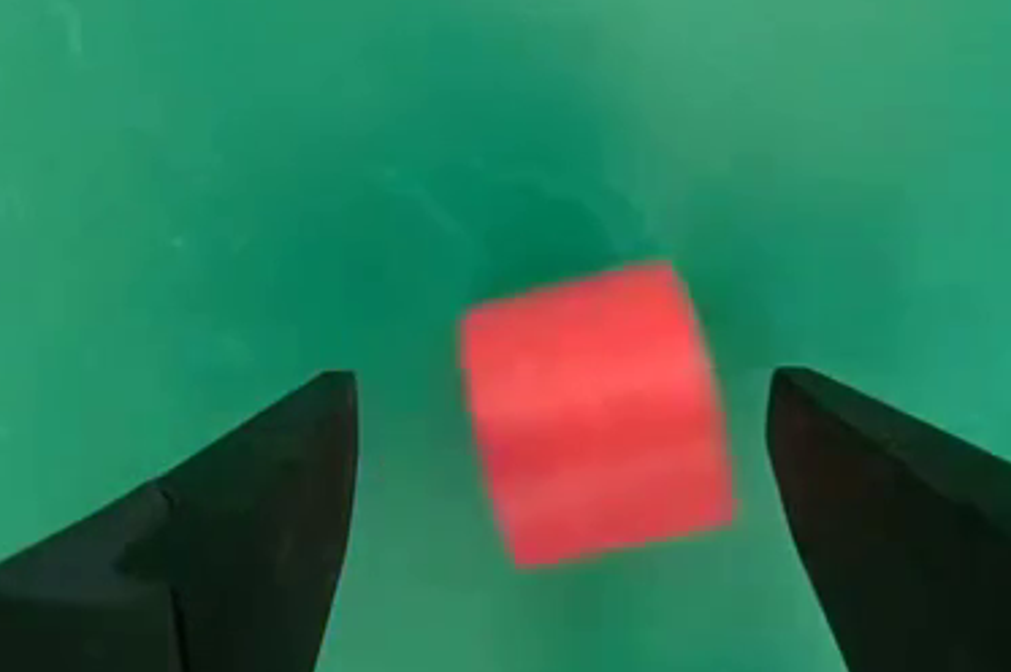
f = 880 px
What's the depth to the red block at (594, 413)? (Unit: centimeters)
About 8.9 centimeters.
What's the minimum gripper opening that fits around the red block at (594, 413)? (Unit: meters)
Looks like 0.024 meters.
